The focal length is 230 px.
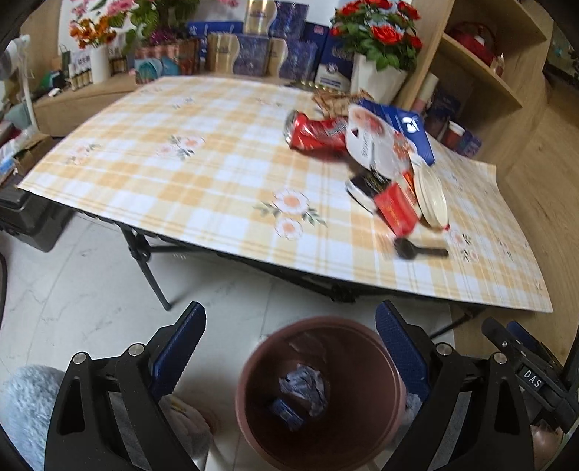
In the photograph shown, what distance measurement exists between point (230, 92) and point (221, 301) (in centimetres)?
56.9

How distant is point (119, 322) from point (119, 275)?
16.5cm

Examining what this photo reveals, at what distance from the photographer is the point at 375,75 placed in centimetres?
50.2

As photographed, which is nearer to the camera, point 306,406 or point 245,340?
point 306,406

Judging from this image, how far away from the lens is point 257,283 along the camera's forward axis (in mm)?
710

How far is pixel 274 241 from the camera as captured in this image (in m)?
0.208

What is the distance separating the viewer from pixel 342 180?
0.959 ft

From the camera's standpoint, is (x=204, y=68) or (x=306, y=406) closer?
(x=306, y=406)

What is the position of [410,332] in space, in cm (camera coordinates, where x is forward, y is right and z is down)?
(7.7, 4.9, 3.9)

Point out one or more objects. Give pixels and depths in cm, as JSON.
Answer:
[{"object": "black fork", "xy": [420, 249], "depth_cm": 24.2}, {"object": "brown bin", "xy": [320, 396], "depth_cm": 41.5}, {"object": "cream lid", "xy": [431, 192], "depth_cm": 27.9}, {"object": "checked tablecloth", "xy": [178, 177], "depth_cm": 23.4}, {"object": "red carton", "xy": [395, 209], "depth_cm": 23.6}, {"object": "crushed red can", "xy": [314, 135], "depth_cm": 28.0}]

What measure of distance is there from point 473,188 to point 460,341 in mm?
627

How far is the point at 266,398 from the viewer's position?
39.8 centimetres

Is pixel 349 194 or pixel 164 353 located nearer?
pixel 164 353

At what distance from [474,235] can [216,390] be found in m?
0.688

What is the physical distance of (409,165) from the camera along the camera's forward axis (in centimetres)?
31.4

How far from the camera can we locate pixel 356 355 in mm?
365

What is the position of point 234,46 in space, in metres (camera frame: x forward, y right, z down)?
(0.583, -0.194, -0.668)

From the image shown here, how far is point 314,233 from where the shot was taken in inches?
8.85
